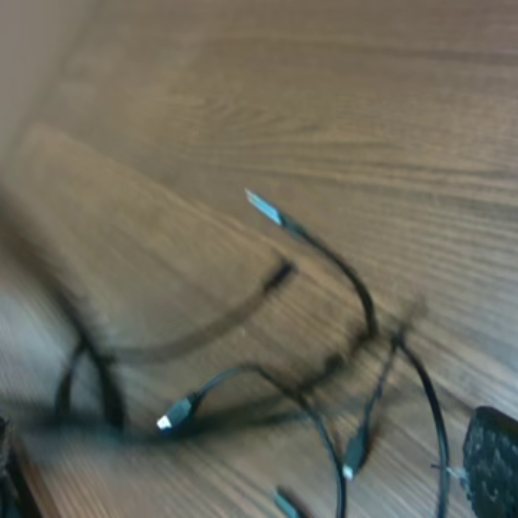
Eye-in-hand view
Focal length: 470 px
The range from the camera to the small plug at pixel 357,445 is 0.32 m.
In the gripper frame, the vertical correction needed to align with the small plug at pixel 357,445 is 0.18 m down.
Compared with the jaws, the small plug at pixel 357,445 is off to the right.
